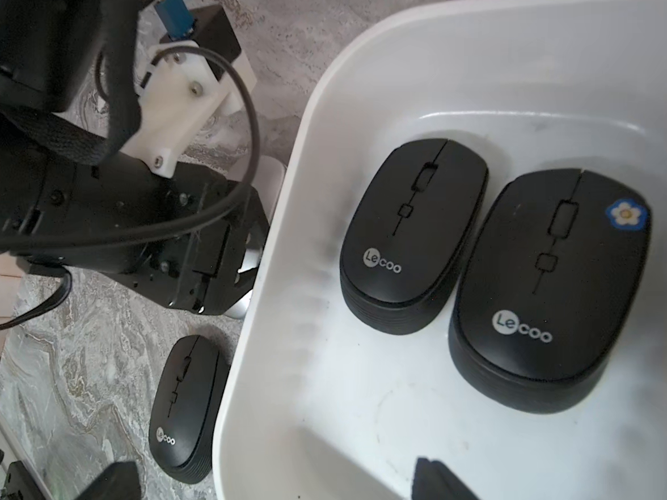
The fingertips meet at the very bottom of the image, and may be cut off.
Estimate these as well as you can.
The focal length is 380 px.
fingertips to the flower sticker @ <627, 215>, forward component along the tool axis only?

7.7 cm

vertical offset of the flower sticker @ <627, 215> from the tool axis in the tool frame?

Up: 3.8 cm

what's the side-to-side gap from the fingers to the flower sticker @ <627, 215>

Right: 13.3 cm

